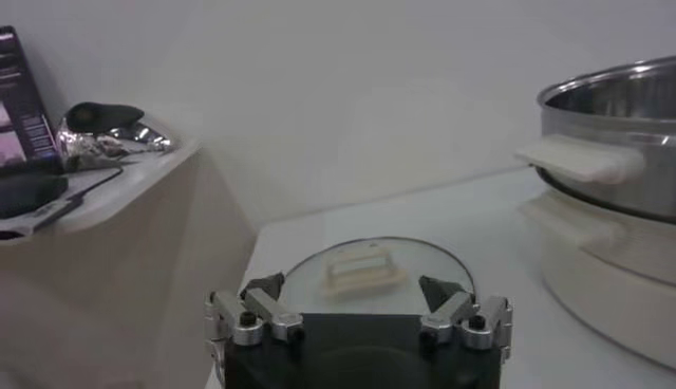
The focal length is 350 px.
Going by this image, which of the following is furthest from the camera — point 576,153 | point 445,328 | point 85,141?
point 85,141

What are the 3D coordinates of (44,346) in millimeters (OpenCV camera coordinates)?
(-718, 365, 839)

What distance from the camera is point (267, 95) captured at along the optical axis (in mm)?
649

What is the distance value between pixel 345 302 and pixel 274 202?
331 mm

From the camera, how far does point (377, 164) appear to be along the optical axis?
710 mm

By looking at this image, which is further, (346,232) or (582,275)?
(346,232)

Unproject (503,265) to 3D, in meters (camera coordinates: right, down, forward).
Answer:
(0.221, 0.094, 0.467)

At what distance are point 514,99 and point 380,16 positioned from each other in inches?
11.97

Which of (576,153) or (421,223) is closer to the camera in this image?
(576,153)

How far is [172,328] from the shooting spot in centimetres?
83.9

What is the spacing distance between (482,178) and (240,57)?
528 millimetres

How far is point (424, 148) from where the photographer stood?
0.701 m

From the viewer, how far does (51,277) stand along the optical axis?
2.523 ft

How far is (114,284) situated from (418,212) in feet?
2.281

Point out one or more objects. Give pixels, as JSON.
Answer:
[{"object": "steel steamer", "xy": [618, 116]}]

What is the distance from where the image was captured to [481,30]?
2.029ft

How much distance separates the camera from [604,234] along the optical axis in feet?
0.907

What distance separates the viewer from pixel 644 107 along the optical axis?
402 mm
